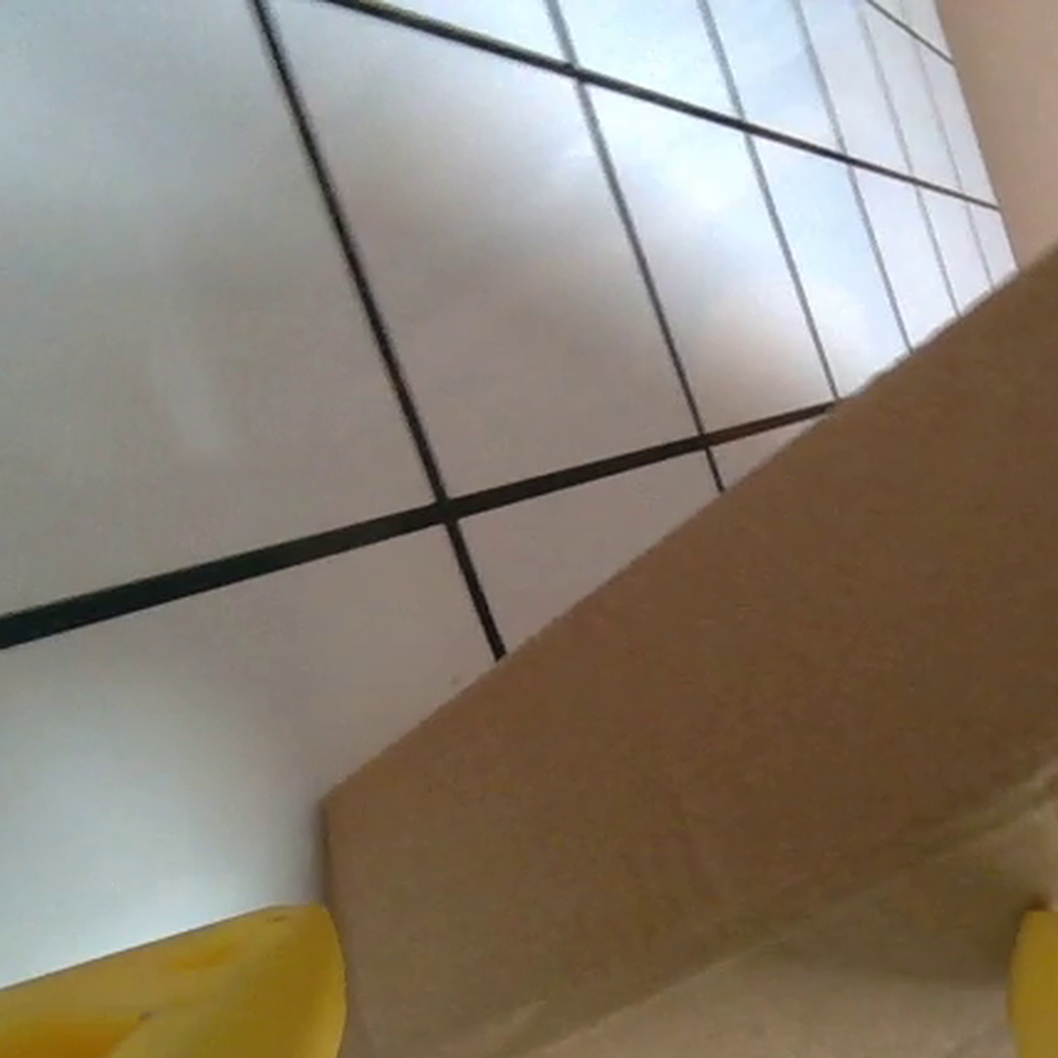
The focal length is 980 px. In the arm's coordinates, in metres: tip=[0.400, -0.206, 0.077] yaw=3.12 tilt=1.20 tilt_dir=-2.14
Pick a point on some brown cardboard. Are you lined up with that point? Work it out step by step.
Brown cardboard: pixel (1039, 633)
Going straight down, the gripper lands at: (631, 960)
Error right in the image: about 0.000 m
Error up in the image: about 0.024 m
Image right, in the arm's axes = (cos(yaw), sin(yaw)) = (cos(3.12), sin(3.12)) = (-1.000, 0.022)
Image up, in the arm's axes = (-sin(yaw), cos(yaw)) = (-0.022, -1.000)
Move = error right * image right + error up * image up = 0.000 * (-1.000, 0.022) + 0.024 * (-0.022, -1.000) = (-0.001, -0.024) m
Target = tip + move = (0.400, -0.206) + (-0.001, -0.024) = (0.399, -0.230) m
Length of the move = sqrt((-0.001)^2 + (-0.024)^2) = 0.024 m
Lined up (within 0.02 m)? 0.024 >= 0.02, so no
